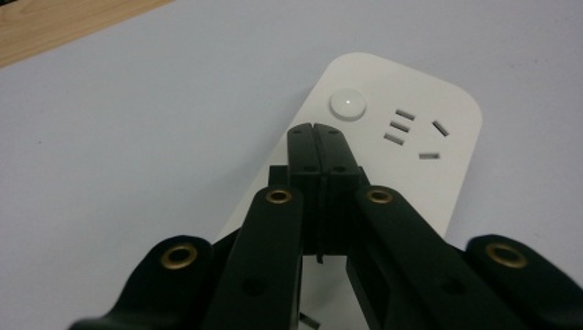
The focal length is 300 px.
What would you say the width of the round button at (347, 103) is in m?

0.014

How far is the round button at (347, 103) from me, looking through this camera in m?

0.123

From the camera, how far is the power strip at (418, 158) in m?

0.113

